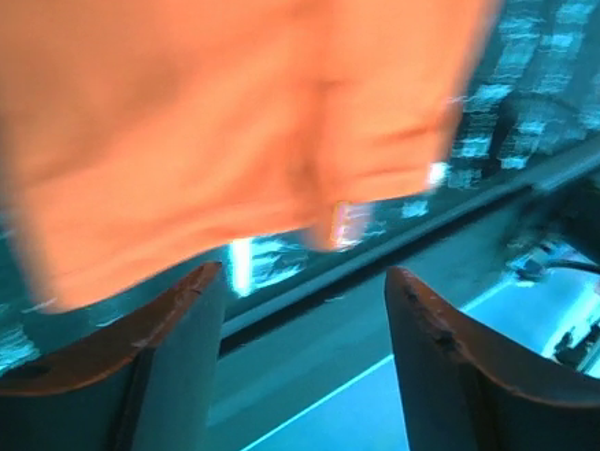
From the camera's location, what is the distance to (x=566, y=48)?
0.334 metres

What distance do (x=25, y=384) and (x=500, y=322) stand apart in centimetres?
63.7

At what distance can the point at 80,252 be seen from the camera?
0.187 metres

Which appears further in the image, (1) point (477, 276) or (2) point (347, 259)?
(1) point (477, 276)

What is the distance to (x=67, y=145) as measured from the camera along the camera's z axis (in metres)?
0.165

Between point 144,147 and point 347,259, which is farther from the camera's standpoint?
point 347,259

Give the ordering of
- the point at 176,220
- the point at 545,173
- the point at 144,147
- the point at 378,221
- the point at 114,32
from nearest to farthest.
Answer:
the point at 114,32 < the point at 144,147 < the point at 176,220 < the point at 378,221 < the point at 545,173

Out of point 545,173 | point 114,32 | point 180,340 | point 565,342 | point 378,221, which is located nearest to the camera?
point 180,340

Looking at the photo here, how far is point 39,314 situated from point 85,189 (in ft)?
0.214

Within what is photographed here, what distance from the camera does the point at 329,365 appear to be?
39.7 cm

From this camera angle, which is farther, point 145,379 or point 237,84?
point 237,84

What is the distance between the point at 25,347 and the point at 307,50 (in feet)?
0.530

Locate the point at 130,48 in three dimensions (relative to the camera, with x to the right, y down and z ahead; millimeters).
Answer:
(-51, -53, 160)

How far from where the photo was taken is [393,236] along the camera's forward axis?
0.346 m

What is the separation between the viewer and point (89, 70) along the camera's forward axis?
0.156 meters

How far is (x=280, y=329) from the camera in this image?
1.073ft

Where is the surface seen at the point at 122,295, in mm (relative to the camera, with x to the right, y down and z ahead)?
(-75, 30, 230)

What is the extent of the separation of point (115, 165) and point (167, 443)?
0.369 ft

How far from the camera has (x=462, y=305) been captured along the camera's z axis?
496 millimetres

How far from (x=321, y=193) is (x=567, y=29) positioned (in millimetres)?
205

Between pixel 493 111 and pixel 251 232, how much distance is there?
185mm

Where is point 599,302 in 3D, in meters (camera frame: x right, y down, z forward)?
(0.557, 0.143, 0.980)

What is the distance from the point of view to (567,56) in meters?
0.343
